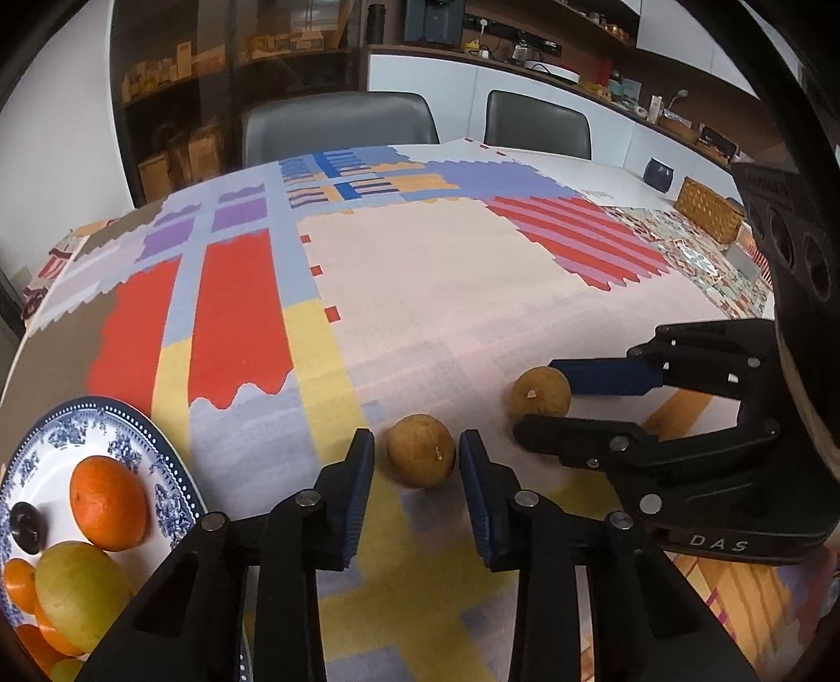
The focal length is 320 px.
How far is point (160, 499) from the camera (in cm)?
9.1
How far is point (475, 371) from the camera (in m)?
0.161
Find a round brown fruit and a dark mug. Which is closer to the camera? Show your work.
Round brown fruit: pixel (421, 446), depth: about 10.9 cm
Dark mug: pixel (657, 176), depth: about 60.6 cm
Depths: 10.9 < 60.6
Closer: round brown fruit
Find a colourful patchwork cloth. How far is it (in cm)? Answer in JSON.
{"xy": [293, 304], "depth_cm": 18.4}
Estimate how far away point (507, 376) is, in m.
0.160
